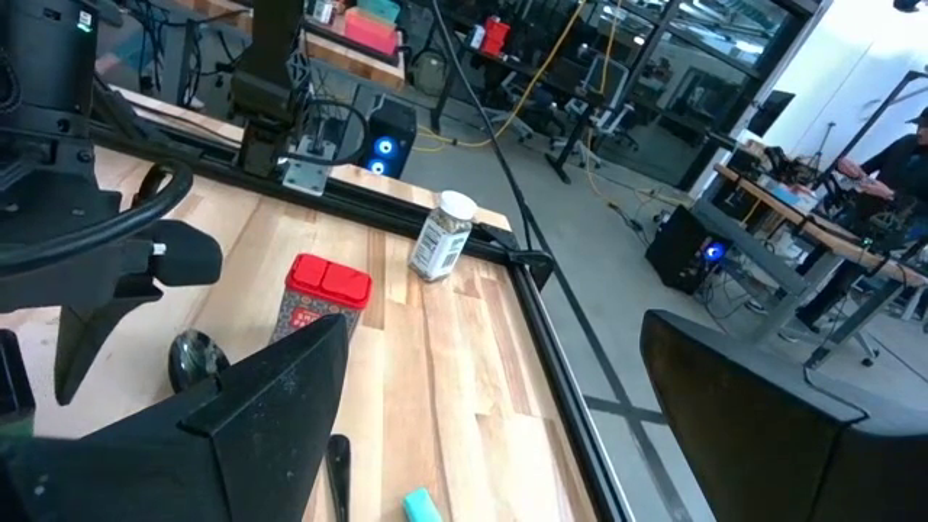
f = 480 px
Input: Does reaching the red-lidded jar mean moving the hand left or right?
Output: I'm going with left.
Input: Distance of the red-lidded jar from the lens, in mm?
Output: Close to 366 mm.
